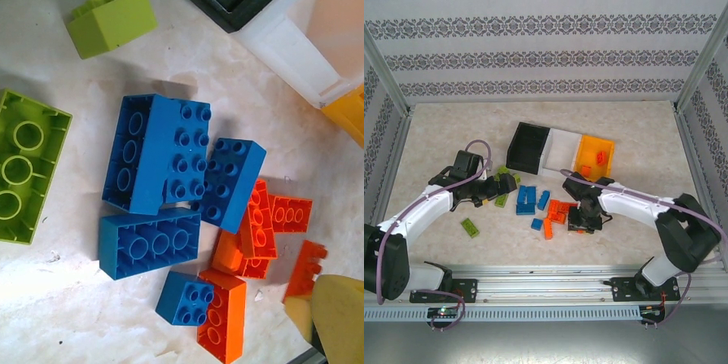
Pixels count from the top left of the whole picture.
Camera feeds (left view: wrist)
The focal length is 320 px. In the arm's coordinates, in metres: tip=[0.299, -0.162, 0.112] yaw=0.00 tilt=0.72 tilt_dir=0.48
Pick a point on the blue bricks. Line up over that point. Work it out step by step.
Blue bricks: pixel (155, 152)
Spot straight below the gripper: (39, 213)
Gap right in the image ≈ 0.053 m
Gap up in the image ≈ 0.032 m
Image right, in the arm's axes = (cos(yaw), sin(yaw)) = (cos(0.00), sin(0.00)) = (1.000, 0.000)
Image up, in the arm's axes = (-sin(yaw), cos(yaw)) = (0.000, 1.000)
Move = gap right · image right + gap up · image up = 0.053 · (1.000, 0.000) + 0.032 · (0.000, 1.000) = (0.053, 0.032) m
Target = tip + move = (0.299, -0.162) + (0.053, 0.032) = (0.352, -0.130) m
Length of the move = √(0.053² + 0.032²) = 0.062 m
Lined up already (within 0.02 m)? 0.062 ≥ 0.02, so no
